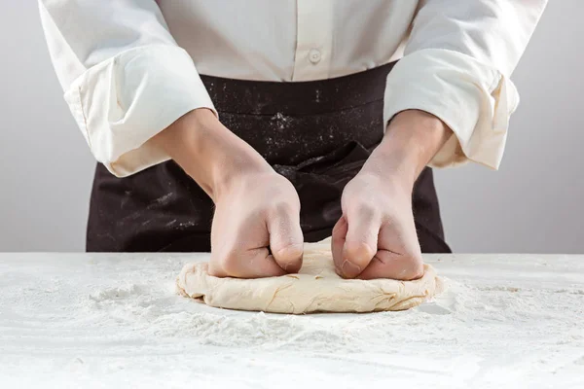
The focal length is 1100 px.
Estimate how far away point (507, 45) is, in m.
1.218
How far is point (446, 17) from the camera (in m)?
1.192
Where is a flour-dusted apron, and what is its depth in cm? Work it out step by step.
Location: (285, 142)
Edges: (90, 215), (382, 130)
Apparent size = √((382 − 90)² + (215 − 130)²) = 304 px
True size ≈ 36.3 cm
Distance = focal length × true size ÷ apparent size = 1100 × 36.3 ÷ 304 = 131.3 cm
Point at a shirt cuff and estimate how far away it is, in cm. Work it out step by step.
Location: (134, 103)
Edges: (88, 142), (191, 58)
Apparent size = √((191 − 88)² + (142 − 58)²) = 133 px
True size ≈ 13.5 cm
Distance = focal length × true size ÷ apparent size = 1100 × 13.5 ÷ 133 = 111.7 cm
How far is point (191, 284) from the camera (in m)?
1.034
